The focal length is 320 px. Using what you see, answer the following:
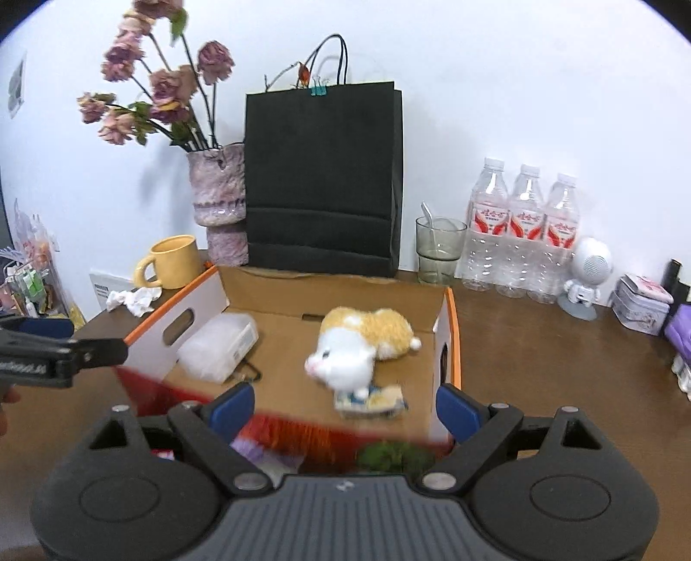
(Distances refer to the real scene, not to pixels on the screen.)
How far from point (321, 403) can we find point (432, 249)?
0.309 m

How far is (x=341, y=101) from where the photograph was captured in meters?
0.390

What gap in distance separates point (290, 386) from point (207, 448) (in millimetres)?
280

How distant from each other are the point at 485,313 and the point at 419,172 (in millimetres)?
261

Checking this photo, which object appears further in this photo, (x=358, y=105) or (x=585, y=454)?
(x=358, y=105)

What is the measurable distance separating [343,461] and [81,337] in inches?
19.17

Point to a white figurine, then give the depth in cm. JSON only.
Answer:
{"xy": [587, 276], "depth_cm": 42.5}

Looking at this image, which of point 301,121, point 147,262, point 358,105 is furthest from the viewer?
point 147,262

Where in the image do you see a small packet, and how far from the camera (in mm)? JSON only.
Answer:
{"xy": [371, 398], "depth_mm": 291}

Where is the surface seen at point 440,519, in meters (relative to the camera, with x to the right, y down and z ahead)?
(0.016, 0.036, 0.045)

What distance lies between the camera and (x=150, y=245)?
0.817 meters

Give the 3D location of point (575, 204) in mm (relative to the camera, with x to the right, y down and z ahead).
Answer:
(368, -173, 401)

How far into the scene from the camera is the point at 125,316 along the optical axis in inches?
18.21

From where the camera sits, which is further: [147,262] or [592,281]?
[147,262]

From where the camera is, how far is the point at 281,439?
0.773 feet

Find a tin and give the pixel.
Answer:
[641,302]

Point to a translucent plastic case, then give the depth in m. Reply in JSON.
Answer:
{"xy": [217, 345], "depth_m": 0.324}

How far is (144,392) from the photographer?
261 millimetres

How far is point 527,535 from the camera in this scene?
0.037m

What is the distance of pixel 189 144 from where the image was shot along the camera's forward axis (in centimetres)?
50.1

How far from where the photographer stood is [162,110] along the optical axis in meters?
0.360

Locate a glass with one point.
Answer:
(439, 250)
